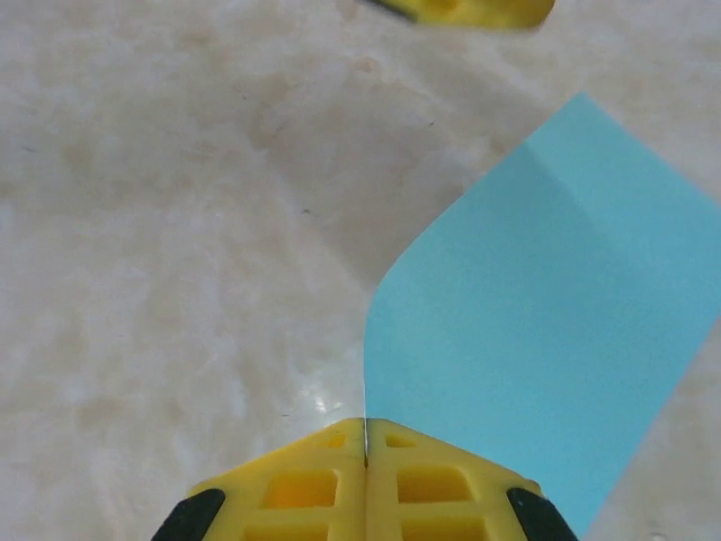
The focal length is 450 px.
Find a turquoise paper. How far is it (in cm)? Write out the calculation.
Position in the image: (539, 324)
Endpoints: (430, 227), (677, 380)
Size in the image = √((677 − 430)² + (380 − 227)²) = 291 px
Real size ≈ 10.8 cm
Distance from the camera = focal length × real size / size in the image = 450 × 10.8 / 291 = 16.7 cm
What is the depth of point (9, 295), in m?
0.19
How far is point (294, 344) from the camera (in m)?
0.17
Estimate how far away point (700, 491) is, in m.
0.14
